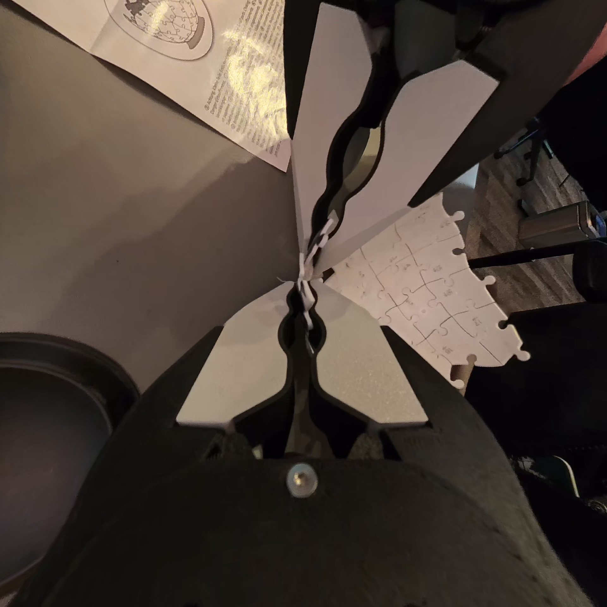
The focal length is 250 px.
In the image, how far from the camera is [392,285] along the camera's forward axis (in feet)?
0.572

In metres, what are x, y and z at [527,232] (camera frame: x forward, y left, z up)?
(2.013, -1.768, 0.564)

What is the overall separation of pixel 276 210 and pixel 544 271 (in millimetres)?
2968

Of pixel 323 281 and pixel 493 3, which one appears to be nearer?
pixel 493 3

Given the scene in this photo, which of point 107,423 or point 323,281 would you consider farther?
point 323,281

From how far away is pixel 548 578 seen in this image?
41 millimetres

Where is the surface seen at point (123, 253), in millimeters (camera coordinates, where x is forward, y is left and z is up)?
(117, 83, 23)

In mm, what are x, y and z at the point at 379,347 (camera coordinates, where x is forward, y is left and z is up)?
(85, -25, -15)

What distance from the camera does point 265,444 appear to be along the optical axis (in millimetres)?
141

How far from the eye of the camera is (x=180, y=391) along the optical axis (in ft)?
0.230

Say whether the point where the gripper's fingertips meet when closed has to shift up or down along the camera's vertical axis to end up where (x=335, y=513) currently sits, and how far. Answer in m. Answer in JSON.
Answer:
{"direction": "down", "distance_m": 0.047}

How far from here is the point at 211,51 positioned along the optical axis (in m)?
0.146

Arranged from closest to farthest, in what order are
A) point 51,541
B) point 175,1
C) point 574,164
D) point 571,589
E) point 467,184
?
point 571,589 < point 51,541 < point 175,1 < point 574,164 < point 467,184

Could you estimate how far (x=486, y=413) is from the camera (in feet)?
0.796

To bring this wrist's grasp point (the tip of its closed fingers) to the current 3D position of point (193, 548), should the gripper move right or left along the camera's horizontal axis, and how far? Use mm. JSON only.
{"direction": "left", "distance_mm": 18}

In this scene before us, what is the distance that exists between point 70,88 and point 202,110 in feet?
0.185

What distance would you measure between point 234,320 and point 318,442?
0.353ft

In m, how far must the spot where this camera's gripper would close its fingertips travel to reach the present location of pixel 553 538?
0.234

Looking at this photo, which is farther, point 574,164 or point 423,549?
point 574,164

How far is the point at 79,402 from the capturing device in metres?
0.096

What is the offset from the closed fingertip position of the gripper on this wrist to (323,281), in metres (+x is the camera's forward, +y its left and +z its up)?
(0.025, -0.013, 0.004)

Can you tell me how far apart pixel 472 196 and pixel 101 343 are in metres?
0.354

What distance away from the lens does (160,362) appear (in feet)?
0.396

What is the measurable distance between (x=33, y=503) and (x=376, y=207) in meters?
0.165

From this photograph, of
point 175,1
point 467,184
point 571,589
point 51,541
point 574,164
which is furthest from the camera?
point 467,184

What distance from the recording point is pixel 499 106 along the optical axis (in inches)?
2.97

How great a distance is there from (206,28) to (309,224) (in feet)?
0.438
